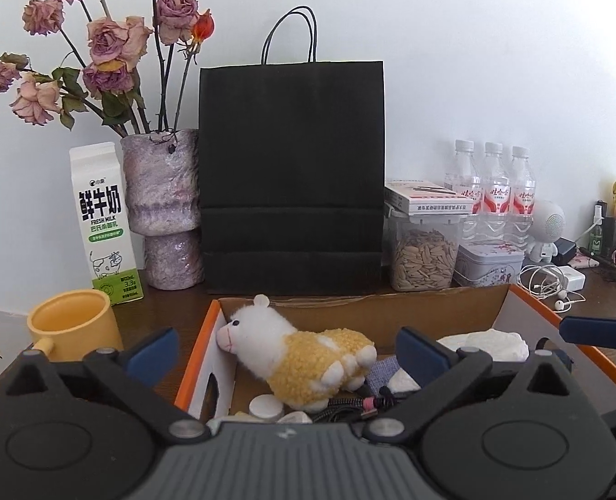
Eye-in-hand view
Is the box near x=530, y=305 out past 0.22 m from the camera?
Yes
How far does the black bag near x=291, y=179 lie from the point of view of this shot?
0.446 m
Give the depth of the milk carton near x=105, y=225 relative to the camera.
0.403 m
Find the depth of the small white disc near x=266, y=406.
0.260 m
Based on this photo, what's the distance between the small white disc near x=266, y=406 and the box near x=530, y=305?
0.280 m
Please tell me the depth of the seed jar near x=423, y=252 as seen from the camera.
0.468 m
Estimate the real-world distance between the surface at x=239, y=147 and the surface at x=173, y=492.
0.436 m
need distance the toy sheep near x=298, y=356 to the milk carton near x=105, y=225
0.331 m
